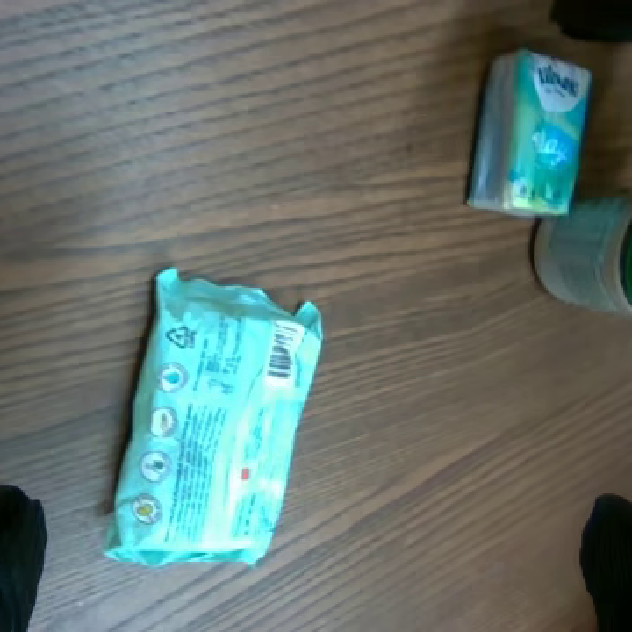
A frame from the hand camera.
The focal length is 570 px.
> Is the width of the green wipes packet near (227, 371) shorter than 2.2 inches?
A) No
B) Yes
A)
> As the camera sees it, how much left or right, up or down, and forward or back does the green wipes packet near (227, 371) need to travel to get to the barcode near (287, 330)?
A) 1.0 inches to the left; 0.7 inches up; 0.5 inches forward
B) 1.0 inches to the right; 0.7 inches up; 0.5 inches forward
B)
